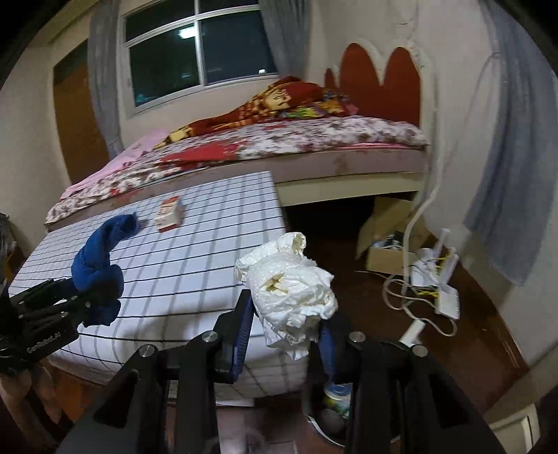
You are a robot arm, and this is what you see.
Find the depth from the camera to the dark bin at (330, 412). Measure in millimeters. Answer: 356 mm
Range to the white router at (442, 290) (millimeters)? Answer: 628 mm
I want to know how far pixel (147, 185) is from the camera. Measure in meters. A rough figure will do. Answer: 0.64 m
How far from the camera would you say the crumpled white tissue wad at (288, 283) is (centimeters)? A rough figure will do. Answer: 10 cm
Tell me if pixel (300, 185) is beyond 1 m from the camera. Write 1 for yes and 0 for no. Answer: 0
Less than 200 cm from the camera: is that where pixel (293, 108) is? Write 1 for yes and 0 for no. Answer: 1
